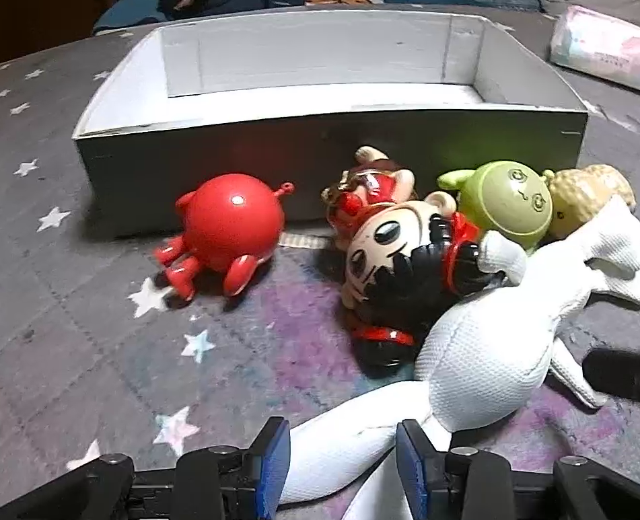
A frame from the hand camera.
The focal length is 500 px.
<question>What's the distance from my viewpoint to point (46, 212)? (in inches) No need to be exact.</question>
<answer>Point (46, 212) sits about 12 in away.</answer>
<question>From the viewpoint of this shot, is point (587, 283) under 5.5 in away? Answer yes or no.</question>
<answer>no</answer>
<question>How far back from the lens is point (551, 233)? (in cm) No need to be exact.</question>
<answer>Estimated at 26 cm.</answer>
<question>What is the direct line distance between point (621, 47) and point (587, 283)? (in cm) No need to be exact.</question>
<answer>roughly 37 cm</answer>
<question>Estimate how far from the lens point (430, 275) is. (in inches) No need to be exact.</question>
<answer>I'd say 7 in.</answer>
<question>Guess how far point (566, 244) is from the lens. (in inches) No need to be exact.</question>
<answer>The depth is 8 in.</answer>
